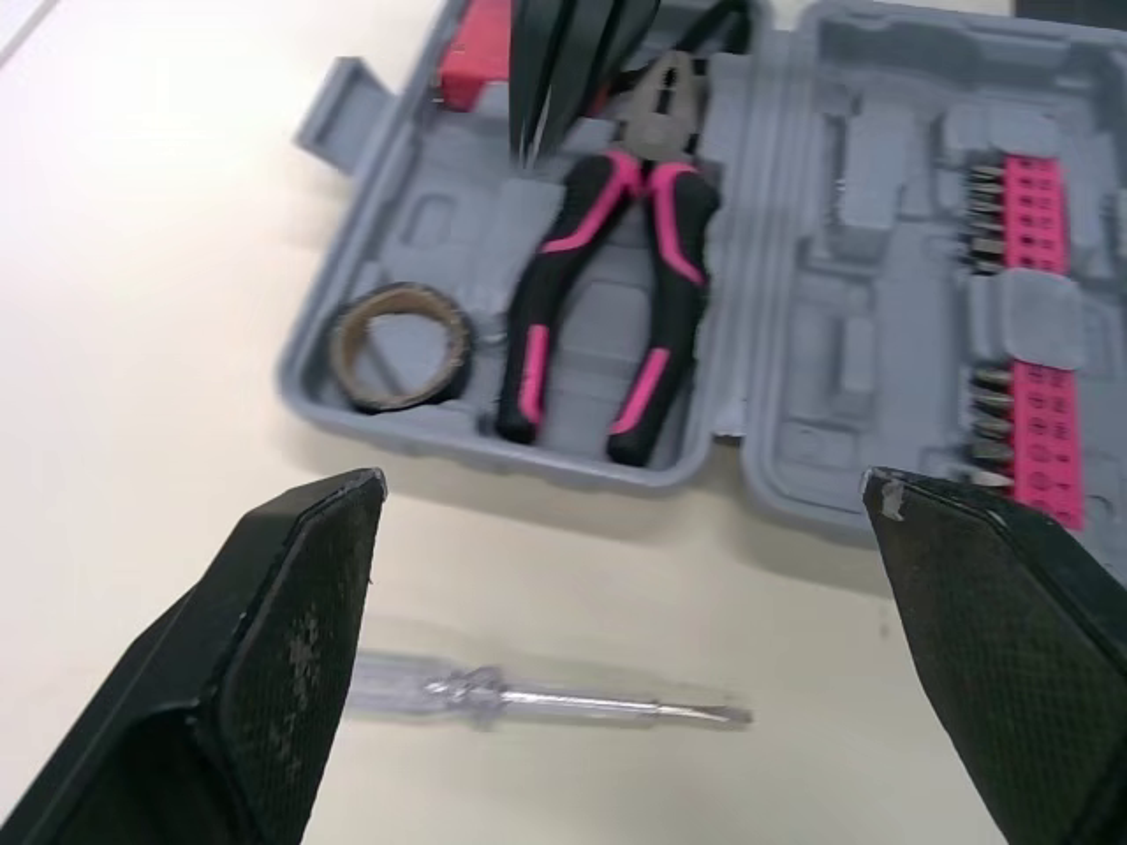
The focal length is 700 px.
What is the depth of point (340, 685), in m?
0.08
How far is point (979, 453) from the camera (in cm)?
17.9
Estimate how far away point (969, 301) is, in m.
0.20
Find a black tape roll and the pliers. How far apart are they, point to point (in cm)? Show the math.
Black tape roll: pixel (405, 298), depth ≈ 20.7 cm
Pliers: pixel (647, 166), depth ≈ 22.5 cm
Gap across the image ≈ 8.8 cm
Depth gap = 22.5 - 20.7 = 1.8 cm
Distance = √(gap across the image² + depth gap²) = √(8.8² + 1.8²) = 9.0 cm
